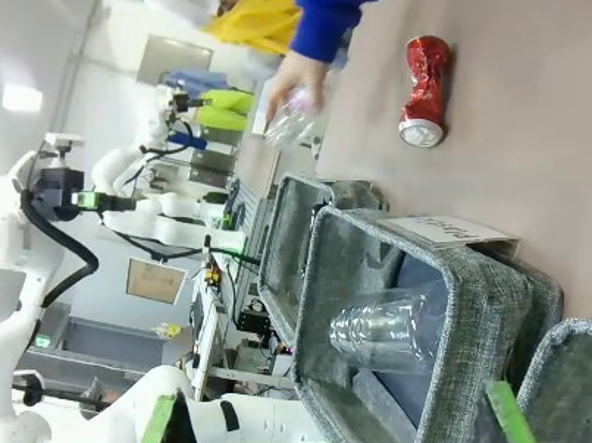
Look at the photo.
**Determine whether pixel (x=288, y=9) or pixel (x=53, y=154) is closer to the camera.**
Pixel (x=53, y=154) is closer to the camera.

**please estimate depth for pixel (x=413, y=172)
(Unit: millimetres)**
The depth is 643 millimeters.

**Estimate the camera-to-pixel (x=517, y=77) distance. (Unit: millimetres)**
466 millimeters from the camera.

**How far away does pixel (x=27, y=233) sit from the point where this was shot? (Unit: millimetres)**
867 millimeters.

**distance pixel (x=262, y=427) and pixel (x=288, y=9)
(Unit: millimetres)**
Approximately 1919 millimeters.

